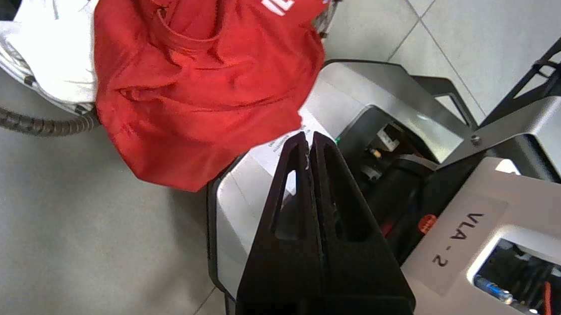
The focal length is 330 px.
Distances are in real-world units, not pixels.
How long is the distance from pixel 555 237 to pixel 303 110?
11.61 inches

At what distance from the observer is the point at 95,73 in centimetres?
26.2

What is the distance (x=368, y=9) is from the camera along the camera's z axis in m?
0.749

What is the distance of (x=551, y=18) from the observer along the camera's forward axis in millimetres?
966

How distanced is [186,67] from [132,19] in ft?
0.174

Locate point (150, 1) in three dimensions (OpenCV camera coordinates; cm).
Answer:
(-9.8, -11.8, 24.2)

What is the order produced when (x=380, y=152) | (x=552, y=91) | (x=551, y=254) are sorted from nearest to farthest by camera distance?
(x=551, y=254) < (x=552, y=91) < (x=380, y=152)

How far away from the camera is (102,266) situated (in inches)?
23.21

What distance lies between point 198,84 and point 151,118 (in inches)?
1.91

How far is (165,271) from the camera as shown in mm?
641

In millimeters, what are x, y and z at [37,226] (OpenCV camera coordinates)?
(-407, 116, 537)

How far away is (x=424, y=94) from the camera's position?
525mm

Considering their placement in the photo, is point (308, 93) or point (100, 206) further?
point (100, 206)

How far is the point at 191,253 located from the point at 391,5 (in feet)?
2.370

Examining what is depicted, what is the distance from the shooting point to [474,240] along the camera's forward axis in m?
0.264

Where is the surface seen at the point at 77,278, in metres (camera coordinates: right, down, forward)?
(-0.364, 0.217, 0.575)

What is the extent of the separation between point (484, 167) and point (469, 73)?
719 millimetres

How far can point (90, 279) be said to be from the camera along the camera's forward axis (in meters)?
0.585

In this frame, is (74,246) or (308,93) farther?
(74,246)

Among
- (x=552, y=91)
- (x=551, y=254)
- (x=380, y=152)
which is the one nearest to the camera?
(x=551, y=254)

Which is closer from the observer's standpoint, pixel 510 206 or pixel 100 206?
pixel 510 206

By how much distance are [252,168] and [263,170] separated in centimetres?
1.6

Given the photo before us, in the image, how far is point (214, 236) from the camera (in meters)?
0.420
